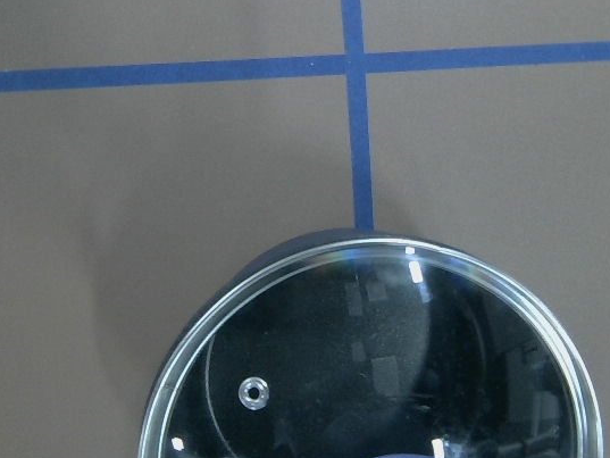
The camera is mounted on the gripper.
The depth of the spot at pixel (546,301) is 28.5 cm.
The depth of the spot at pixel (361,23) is 26.7 cm.
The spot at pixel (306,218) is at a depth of 27.5 cm.
